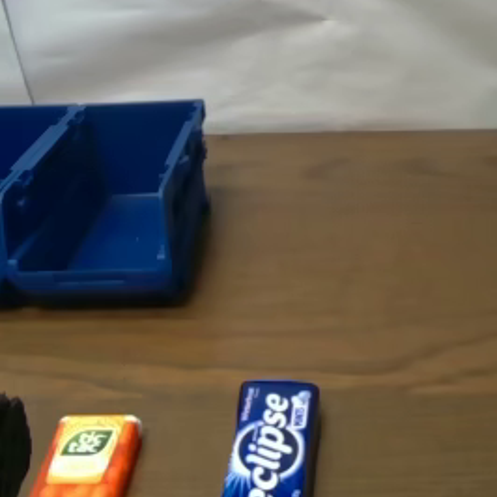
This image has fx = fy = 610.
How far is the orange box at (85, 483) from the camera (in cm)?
27.0
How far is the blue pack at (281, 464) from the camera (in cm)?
26.0
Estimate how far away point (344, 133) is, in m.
0.612
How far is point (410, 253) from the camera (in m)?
0.433
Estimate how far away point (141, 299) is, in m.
0.392
